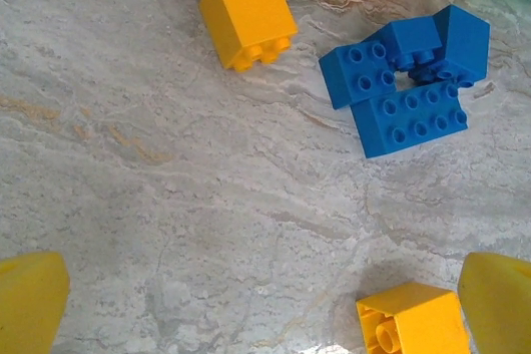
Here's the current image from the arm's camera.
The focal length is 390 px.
Q1. Which image half, right or left, should the arm drop a lid in so it is on the other side from the yellow brick seen at (x=413, y=327)?
A1. Left.

Q2. If the camera had to face away from the blue bricks seen at (x=407, y=114), which way would it rotate, left or right?
A2. Left.

Q3. Suppose a robot drags the yellow brick seen at (x=413, y=327) a little to the left. Relative to the image, is that toward the centre or away from the centre?
A3. Toward the centre.

Q4. Printing this photo line by line beginning at the top, would the yellow brick seen at (x=413, y=327) start printing later than the blue bricks seen at (x=407, y=114)?
A4. Yes.

